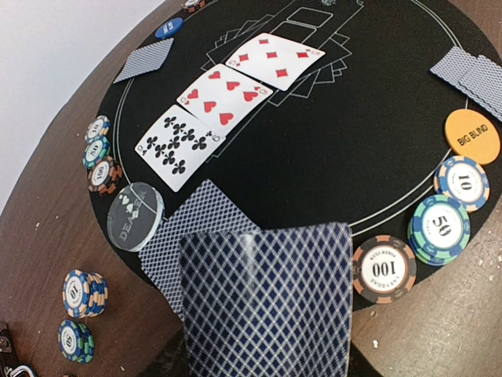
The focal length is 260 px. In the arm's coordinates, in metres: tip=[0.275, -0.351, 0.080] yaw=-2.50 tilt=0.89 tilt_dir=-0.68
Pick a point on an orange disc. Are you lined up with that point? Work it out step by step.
Orange disc: at (473, 137)
Going straight down, the gripper lands at: (260, 333)
Offset right in the image ≈ 0.147 m
Offset up in the image ≈ 0.110 m
Image right, in the arm's axes = (cos(yaw), sin(yaw)) = (cos(-2.50), sin(-2.50)) = (-0.801, -0.598)
Image up, in the arm's axes = (-sin(yaw), cos(yaw)) = (0.598, -0.801)
Move = offset right × image right + offset up × image up = 0.147 × (-0.801, -0.598) + 0.110 × (0.598, -0.801) = (-0.052, -0.176) m
New position = tip + move = (0.275, -0.351) + (-0.052, -0.176) = (0.223, -0.527) m
Length of the move = √((-0.052)² + (-0.176)²) = 0.184 m
Lined up (within 0.02 m)? 0.184 ≥ 0.02, so no
